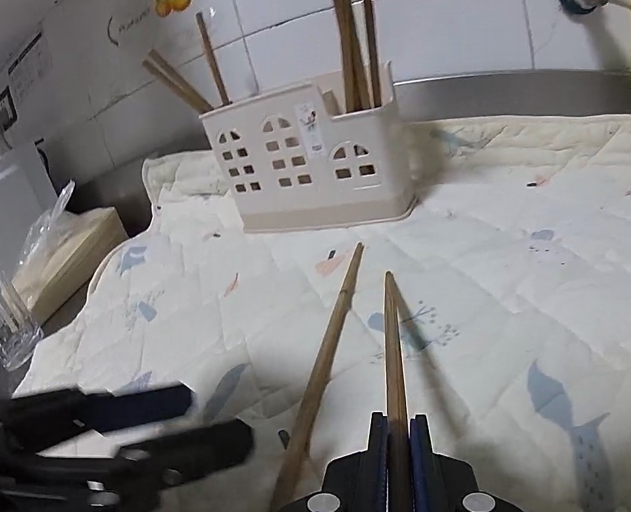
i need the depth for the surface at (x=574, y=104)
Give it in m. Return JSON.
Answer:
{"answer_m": 0.342}
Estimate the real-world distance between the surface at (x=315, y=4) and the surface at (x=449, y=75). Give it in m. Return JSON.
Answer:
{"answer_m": 0.178}
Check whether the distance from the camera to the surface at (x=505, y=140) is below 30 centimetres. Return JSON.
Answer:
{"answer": false}
